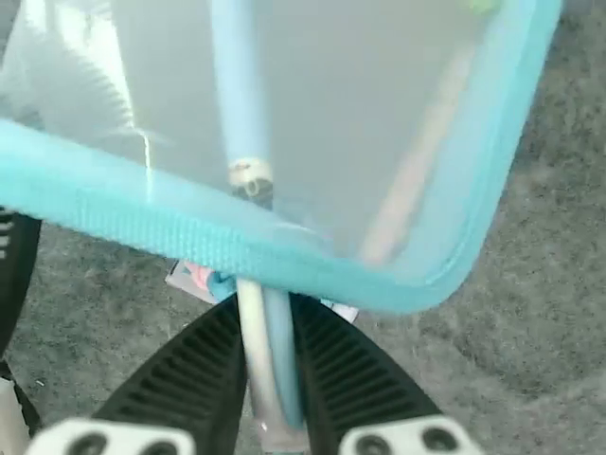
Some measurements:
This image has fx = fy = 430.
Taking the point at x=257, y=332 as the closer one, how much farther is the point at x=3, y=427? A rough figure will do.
0.12m
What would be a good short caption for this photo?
Gripper beside a see-through zip pouch
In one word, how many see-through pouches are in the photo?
One
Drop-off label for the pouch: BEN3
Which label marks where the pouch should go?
The pouch should go to BEN3.
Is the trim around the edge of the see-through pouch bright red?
No, it's light blue.
